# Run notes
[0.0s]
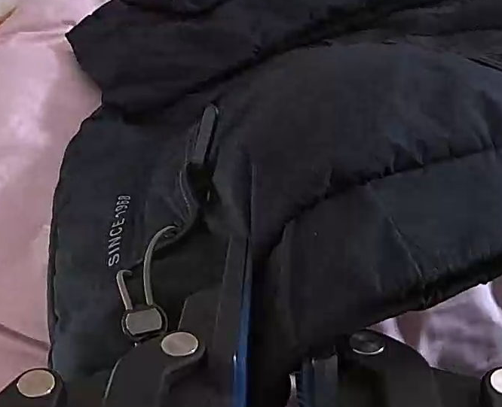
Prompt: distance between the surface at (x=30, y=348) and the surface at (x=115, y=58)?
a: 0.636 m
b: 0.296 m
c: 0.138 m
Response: b: 0.296 m

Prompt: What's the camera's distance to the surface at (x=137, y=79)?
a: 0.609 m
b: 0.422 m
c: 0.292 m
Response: b: 0.422 m

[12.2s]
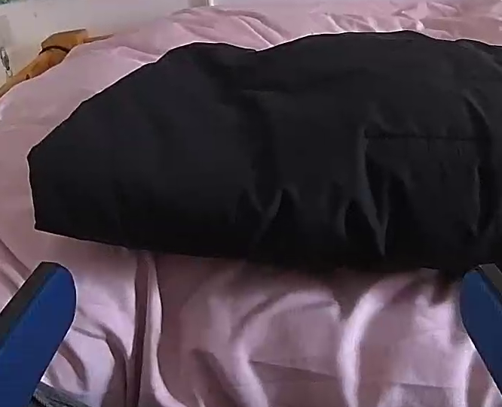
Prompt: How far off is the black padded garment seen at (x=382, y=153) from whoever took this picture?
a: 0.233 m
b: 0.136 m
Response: a: 0.233 m

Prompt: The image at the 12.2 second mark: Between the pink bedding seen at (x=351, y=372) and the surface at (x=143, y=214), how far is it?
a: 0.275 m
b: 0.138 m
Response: b: 0.138 m

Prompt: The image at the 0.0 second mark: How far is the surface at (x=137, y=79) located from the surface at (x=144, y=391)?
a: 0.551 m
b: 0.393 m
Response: b: 0.393 m

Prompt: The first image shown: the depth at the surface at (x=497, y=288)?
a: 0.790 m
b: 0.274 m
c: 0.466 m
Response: b: 0.274 m

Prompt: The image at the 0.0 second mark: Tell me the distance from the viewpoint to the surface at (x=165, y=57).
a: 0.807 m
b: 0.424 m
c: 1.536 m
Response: b: 0.424 m

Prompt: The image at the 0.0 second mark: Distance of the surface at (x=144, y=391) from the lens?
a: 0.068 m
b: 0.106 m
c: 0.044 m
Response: a: 0.068 m

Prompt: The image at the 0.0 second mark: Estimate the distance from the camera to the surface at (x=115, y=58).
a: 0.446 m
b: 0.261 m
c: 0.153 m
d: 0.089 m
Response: a: 0.446 m

